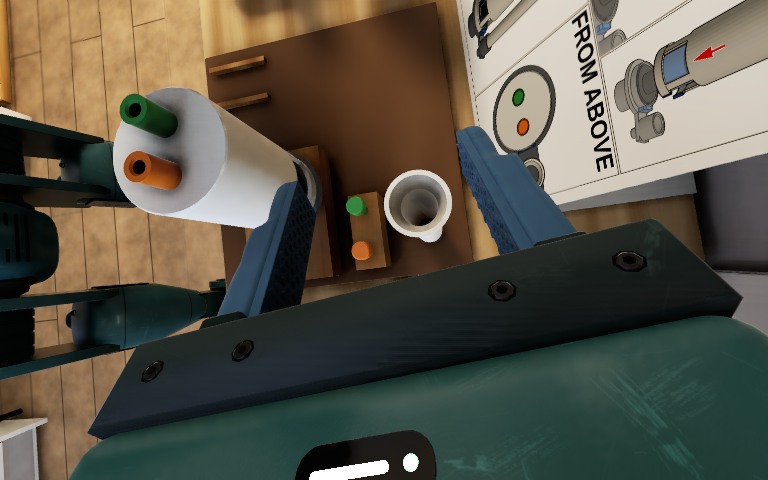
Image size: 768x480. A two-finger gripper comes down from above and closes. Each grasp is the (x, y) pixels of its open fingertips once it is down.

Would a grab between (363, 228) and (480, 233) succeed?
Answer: Yes

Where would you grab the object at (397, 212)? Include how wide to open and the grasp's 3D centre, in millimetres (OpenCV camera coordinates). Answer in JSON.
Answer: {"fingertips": [[378, 230], [465, 190]], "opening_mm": 58, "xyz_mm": [22, -18, 206]}

